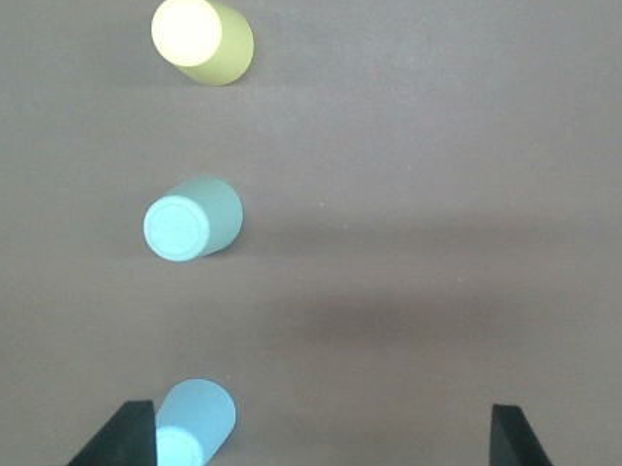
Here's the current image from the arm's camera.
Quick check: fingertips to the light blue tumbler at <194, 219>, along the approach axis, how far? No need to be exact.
0.32 m
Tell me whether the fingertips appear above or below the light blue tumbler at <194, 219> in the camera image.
Below
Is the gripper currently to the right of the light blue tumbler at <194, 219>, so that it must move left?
Yes
